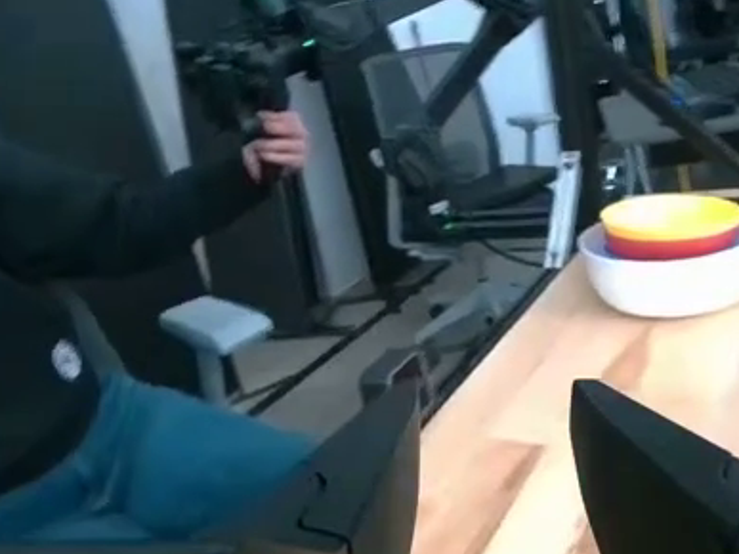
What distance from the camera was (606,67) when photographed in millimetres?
680

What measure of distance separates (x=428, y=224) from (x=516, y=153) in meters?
1.50

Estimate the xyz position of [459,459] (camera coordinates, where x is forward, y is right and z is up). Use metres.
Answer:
(0.406, 0.061, -0.122)

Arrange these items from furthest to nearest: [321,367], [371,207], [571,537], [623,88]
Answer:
[371,207]
[321,367]
[623,88]
[571,537]

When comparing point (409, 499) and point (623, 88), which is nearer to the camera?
point (409, 499)

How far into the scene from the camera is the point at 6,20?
6.025ft

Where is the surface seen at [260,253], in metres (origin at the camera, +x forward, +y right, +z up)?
(2.993, -0.494, 0.109)

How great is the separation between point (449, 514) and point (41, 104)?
1927 mm

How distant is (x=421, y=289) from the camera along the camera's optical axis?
3.06m

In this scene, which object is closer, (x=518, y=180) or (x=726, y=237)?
(x=726, y=237)

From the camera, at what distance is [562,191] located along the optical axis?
2.369 ft

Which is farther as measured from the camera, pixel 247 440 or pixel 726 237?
pixel 247 440

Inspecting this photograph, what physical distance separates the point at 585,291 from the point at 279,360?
2.40 metres

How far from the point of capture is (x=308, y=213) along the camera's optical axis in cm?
300.3

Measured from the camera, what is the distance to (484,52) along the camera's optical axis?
2.838 ft

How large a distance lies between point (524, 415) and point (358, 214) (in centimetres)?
260.2

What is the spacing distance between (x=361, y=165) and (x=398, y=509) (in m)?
2.86

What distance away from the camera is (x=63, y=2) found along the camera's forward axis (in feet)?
6.31

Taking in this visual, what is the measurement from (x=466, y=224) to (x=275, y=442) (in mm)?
423

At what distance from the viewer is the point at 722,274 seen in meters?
0.48

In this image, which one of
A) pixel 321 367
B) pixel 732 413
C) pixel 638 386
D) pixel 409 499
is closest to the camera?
pixel 409 499

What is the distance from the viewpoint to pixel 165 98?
263.7 cm

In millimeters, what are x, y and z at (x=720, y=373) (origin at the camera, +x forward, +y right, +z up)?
(413, 251, -69)
